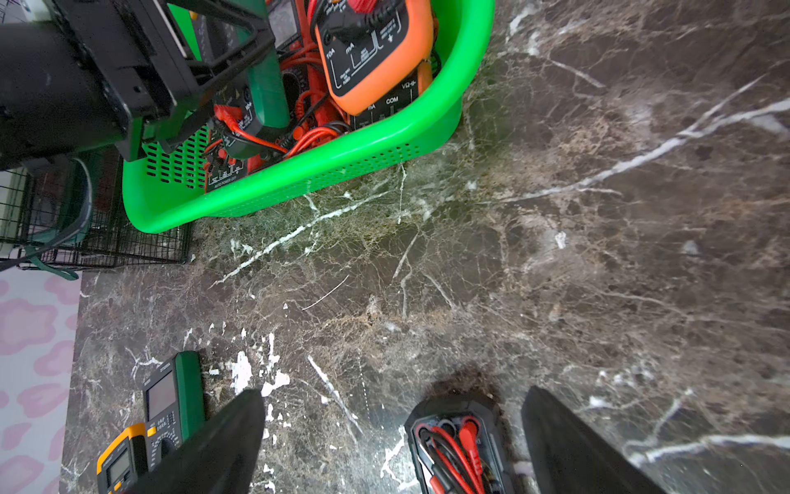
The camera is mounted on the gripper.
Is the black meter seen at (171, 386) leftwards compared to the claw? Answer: Yes
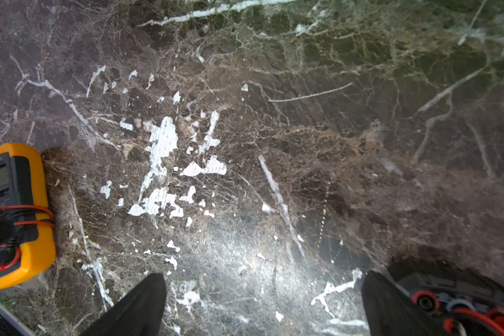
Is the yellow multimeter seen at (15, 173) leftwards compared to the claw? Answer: Yes
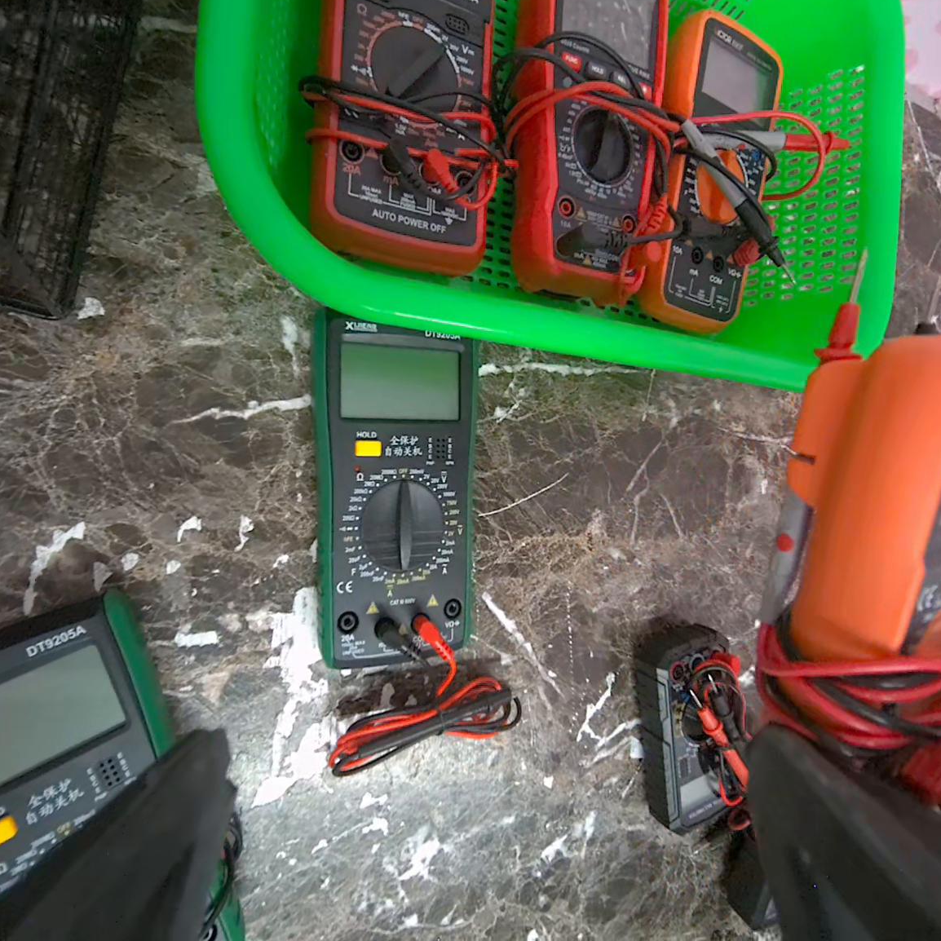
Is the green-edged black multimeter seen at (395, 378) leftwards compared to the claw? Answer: Yes
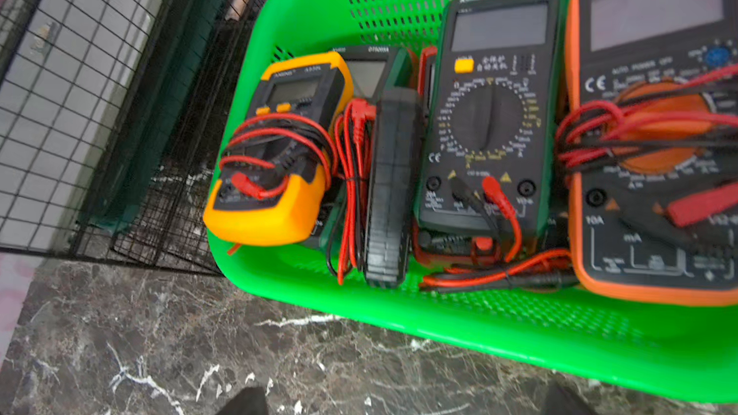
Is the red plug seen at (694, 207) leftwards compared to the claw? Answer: No
